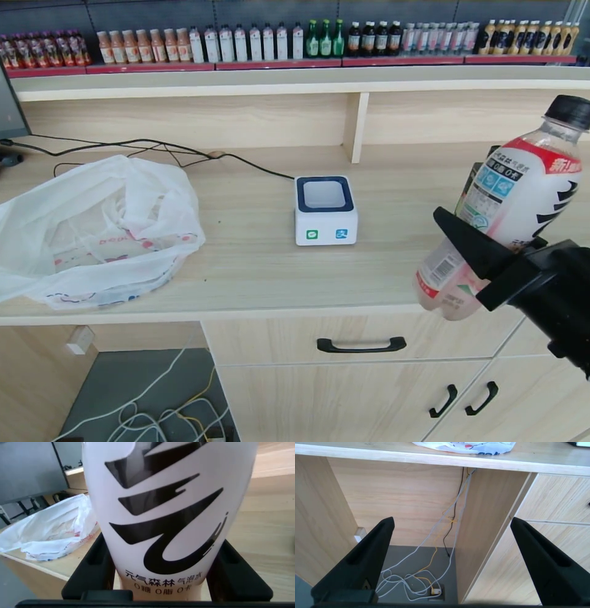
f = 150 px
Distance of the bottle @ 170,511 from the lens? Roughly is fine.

Looks like 5 centimeters.

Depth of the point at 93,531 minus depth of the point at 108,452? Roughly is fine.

Close to 42 centimeters.

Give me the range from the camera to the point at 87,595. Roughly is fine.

Its depth is about 6 centimeters.

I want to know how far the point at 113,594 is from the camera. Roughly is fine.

Roughly 6 centimeters from the viewpoint.

